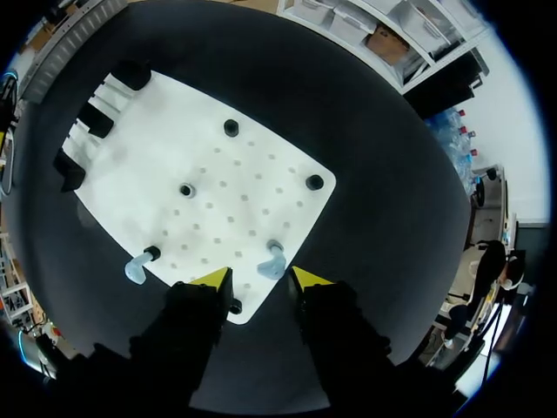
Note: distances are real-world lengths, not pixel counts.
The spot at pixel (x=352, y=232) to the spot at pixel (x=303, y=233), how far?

about 5.4 centimetres

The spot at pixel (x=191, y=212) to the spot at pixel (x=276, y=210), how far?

about 6.7 centimetres

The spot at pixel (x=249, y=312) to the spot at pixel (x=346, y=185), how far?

about 14.5 centimetres

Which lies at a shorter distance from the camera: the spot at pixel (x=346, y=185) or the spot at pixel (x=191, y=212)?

the spot at pixel (x=191, y=212)

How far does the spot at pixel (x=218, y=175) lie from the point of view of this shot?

about 14.0 centimetres

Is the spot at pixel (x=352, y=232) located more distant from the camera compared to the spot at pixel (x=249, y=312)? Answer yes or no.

yes

